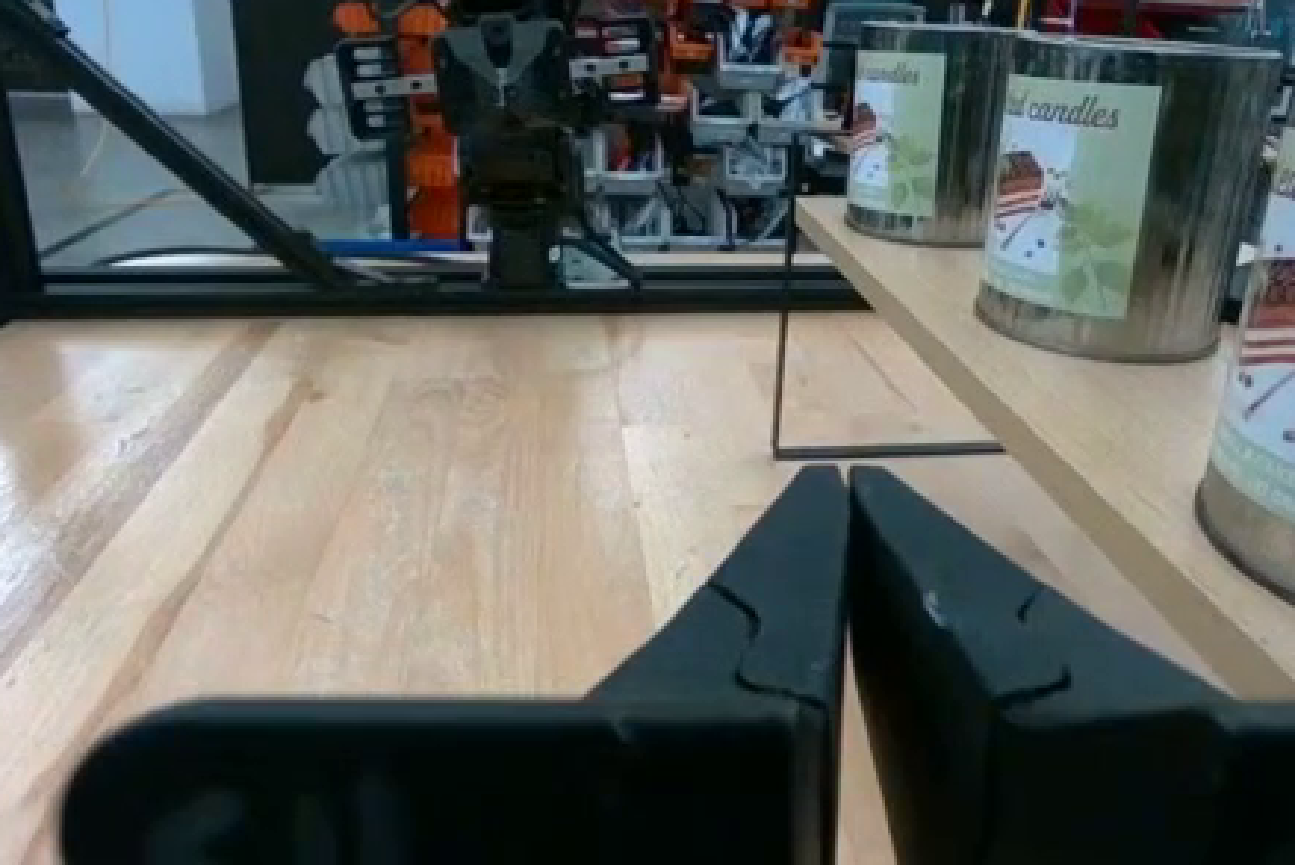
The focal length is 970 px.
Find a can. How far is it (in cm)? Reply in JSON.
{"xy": [1131, 146], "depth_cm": 26.2}
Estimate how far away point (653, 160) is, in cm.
239.1
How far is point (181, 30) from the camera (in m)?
3.822
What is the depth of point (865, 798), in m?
0.311
